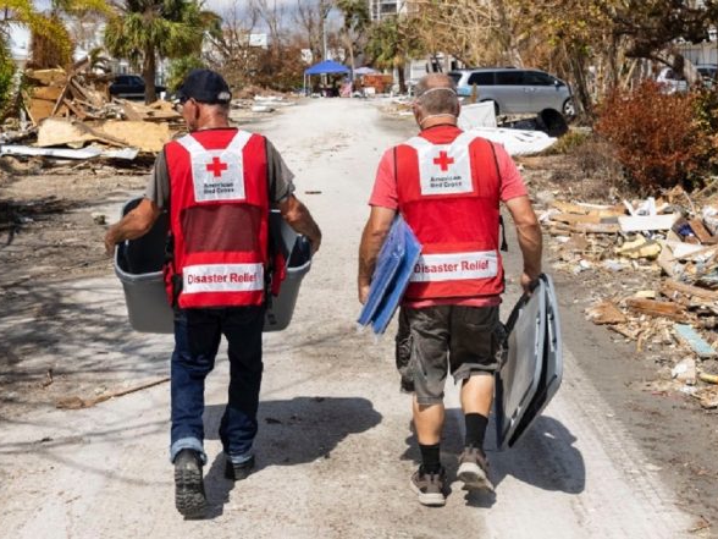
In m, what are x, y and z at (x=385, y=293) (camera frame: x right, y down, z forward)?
(0.11, 0.11, 4.36)

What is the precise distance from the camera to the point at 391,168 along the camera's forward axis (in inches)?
172

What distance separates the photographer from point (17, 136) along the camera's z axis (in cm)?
2325

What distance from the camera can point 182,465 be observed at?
4.28 m

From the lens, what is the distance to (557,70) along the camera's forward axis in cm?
3409

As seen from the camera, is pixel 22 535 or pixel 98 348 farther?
pixel 98 348

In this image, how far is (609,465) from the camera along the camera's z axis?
5.02m

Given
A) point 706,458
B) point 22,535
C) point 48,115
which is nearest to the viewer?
point 22,535

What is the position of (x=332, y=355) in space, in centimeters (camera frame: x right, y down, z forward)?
(-18, 59, 697)

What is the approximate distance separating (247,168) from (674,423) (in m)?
2.92

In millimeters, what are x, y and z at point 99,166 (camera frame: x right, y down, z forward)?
(-5004, -1978, 19581)

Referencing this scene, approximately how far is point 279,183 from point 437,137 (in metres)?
0.73

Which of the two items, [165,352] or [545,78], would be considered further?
[545,78]

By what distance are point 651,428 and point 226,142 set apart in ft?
9.48

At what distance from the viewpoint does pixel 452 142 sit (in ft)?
14.2

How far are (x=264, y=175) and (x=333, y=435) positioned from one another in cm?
164

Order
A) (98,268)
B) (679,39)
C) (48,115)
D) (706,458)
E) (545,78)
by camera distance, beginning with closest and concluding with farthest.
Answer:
1. (706,458)
2. (98,268)
3. (679,39)
4. (48,115)
5. (545,78)

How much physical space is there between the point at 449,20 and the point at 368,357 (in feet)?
119

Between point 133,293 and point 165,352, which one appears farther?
point 165,352

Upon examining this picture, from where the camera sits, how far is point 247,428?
473cm

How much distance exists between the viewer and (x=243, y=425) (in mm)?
4712

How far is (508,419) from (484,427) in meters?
0.21

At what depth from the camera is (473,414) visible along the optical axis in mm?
4487
